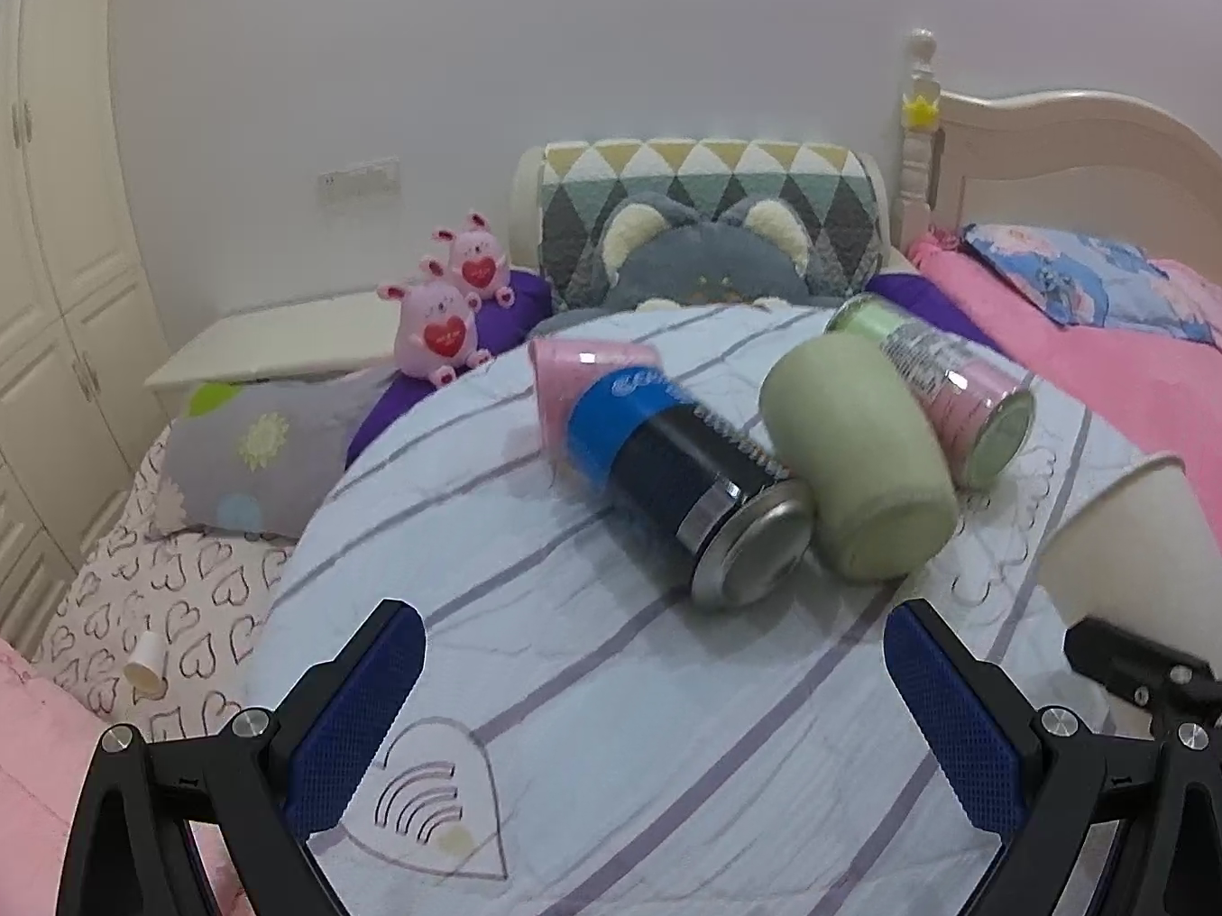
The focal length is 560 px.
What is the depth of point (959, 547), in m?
0.241
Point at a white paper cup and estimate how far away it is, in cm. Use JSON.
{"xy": [1101, 556], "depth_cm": 12.2}
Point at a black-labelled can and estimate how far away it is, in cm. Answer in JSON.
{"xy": [710, 487], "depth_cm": 20.3}
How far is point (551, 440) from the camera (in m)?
0.281
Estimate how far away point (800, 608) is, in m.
0.223
